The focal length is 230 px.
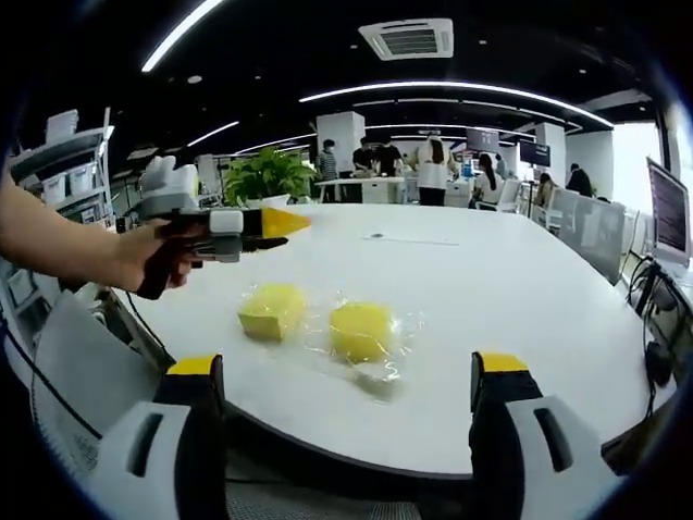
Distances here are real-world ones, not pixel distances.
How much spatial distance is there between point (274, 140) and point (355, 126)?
6.908 feet

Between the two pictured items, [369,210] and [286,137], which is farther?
[286,137]

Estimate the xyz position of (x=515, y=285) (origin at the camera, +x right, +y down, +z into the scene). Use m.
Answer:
(0.332, 0.052, 0.361)

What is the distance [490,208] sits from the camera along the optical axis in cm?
218.0

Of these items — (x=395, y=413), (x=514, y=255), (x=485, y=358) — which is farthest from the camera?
(x=514, y=255)

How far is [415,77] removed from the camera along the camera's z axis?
114.57 inches

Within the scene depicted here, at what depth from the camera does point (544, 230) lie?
0.682m

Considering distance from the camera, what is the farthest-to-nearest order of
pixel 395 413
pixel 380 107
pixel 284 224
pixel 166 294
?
pixel 380 107 > pixel 166 294 > pixel 284 224 > pixel 395 413

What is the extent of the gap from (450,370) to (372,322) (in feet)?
0.364

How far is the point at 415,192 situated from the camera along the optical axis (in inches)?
123.86

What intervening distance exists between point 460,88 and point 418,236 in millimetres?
4645

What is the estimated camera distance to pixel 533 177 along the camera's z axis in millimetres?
2410

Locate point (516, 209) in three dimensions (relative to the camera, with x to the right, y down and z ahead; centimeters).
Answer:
(202.6, -59.4, 214.0)

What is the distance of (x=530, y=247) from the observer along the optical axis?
1.716ft

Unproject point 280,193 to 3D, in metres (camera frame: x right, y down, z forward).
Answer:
(-0.256, -0.257, 0.832)

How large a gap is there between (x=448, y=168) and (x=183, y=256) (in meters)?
2.917

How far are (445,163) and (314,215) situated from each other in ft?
6.980

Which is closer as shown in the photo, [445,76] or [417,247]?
[417,247]

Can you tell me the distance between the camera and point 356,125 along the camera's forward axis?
17.087 feet

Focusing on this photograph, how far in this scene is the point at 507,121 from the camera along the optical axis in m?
4.323

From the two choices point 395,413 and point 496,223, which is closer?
point 395,413

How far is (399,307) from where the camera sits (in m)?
0.351

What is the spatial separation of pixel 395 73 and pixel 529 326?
4.248 metres
